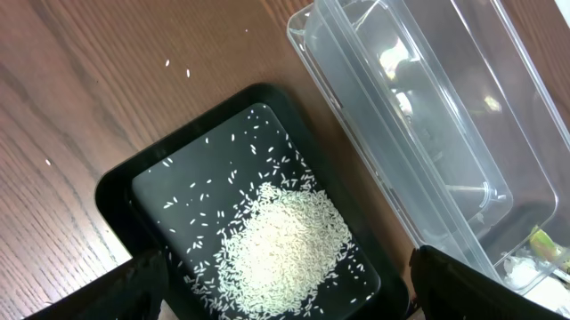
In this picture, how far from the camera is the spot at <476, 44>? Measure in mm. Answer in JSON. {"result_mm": 265}
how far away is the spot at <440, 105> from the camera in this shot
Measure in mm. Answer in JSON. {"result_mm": 339}
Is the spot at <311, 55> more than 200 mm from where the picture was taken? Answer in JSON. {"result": true}
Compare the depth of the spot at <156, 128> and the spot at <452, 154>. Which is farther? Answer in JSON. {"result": "spot at <452, 154>"}
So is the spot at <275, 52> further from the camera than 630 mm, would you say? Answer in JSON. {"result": false}
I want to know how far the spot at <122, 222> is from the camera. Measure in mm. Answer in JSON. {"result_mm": 257}
